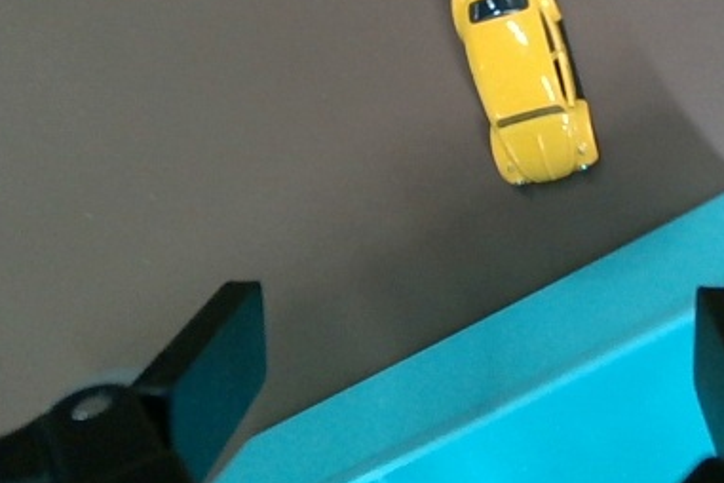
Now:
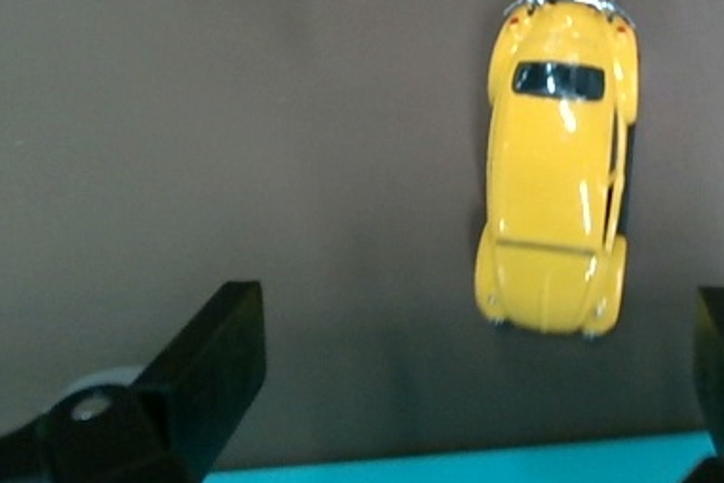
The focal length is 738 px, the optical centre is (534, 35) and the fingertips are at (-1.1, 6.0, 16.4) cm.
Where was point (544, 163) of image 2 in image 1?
[507, 60]
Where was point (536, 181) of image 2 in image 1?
[507, 74]
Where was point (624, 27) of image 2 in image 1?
out of view
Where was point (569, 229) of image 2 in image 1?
[538, 97]
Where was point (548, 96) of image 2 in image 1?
[495, 17]
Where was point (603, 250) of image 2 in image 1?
[567, 105]
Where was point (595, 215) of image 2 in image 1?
[552, 83]
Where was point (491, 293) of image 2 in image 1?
[508, 165]
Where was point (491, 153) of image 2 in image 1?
[473, 69]
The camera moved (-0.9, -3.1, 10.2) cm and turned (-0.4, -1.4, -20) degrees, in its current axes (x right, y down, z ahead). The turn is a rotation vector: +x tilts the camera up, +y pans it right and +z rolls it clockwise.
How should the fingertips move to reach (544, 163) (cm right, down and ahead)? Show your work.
Same point in image 1: (507, 60)
Lens distortion: small
With the camera's turn undone = (507, 60) rotated by (0.4, 1.4, 20) degrees = (519, 47)
Disparity in y = 47 - 163 = -116 px
Pixels from centre = 47 - 35 = 12 px
Depth = (focal length * move down - pixels from centre * move ahead) / disparity = (738 * (-3.1) - 12 * 10.2) / (-116) = (-2287.8 - 122.4) / (-116) = -2410.2 / (-116) = 20.8 cm
Right of the camera = (x - centre x) * depth / focal length = (544 - 534) * 20.8 / 738 = 0.3 cm
Down from the camera = (y - centre y) * depth / focal length = (163 - 35) * 20.8 / 738 = 3.6 cm
From the fingertips = (right, down, depth) - fingertips = (0.3, 3.6, 20.8) - (-1.1, 6.0, 16.4) = (1.4, -2.4, 4.4) cm
Between the fingers? no
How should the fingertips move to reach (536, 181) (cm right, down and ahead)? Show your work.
Same point in image 1: (507, 74)
Lens distortion: small
With the camera's turn undone = (507, 74) rotated by (0.4, 1.4, 20) degrees = (514, 60)
Disparity in y = 60 - 181 = -121 px
Pixels from centre = 60 - 35 = 25 px
Depth = (focal length * move down - pixels from centre * move ahead) / disparity = (738 * (-3.1) - 25 * 10.2) / (-121) = (-2287.8 - 255) / (-121) = -2542.8 / (-121) = 21.0 cm
Right of the camera = (x - centre x) * depth / focal length = (536 - 534) * 21.0 / 738 = 0.1 cm
Down from the camera = (y - centre y) * depth / focal length = (181 - 35) * 21.0 / 738 = 4.2 cm
From the fingertips = (right, down, depth) - fingertips = (0.1, 4.2, 21.0) - (-1.1, 6.0, 16.4) = (1.2, -1.8, 4.6) cm
Between the fingers? no
